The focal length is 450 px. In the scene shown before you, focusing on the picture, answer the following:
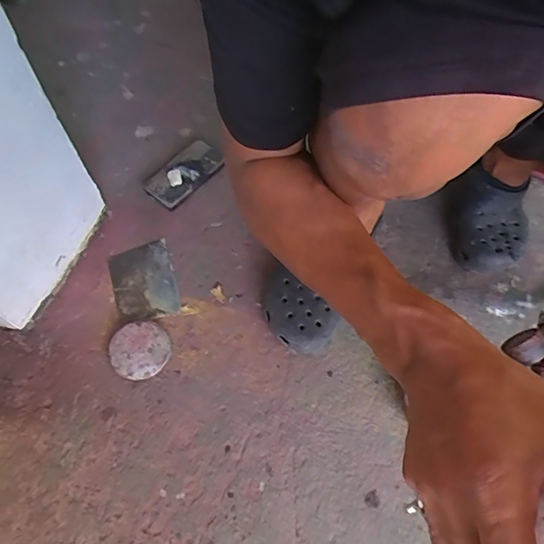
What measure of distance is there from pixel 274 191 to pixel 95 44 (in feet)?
2.459

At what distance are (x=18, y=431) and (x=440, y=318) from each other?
52.4cm

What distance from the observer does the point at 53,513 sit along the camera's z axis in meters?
0.517

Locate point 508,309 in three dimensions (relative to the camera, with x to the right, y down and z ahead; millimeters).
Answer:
(341, 54, 653)

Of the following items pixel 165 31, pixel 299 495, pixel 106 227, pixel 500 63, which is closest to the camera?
pixel 500 63

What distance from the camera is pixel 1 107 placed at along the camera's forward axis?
1.494ft

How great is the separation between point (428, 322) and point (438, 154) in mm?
105

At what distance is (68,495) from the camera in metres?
0.525

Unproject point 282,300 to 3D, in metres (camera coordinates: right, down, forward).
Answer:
(0.014, 0.038, 0.603)

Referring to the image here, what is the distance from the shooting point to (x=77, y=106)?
2.689 feet

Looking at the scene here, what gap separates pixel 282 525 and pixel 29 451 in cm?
31.4

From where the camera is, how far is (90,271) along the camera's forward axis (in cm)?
64.9

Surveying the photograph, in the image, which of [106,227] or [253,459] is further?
[106,227]

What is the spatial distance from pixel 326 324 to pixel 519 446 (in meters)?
0.361

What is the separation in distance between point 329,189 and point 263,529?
0.396 metres

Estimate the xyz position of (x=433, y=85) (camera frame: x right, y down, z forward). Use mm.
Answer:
(74, -86, 208)

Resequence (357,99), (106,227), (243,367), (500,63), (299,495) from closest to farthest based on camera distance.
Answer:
(500,63)
(357,99)
(299,495)
(243,367)
(106,227)

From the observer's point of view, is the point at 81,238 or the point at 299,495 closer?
the point at 299,495

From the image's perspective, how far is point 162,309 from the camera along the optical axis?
2.033ft

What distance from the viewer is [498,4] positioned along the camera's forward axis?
0.606 ft

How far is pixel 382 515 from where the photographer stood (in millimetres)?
526

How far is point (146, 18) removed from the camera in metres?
0.926

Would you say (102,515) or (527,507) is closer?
(527,507)
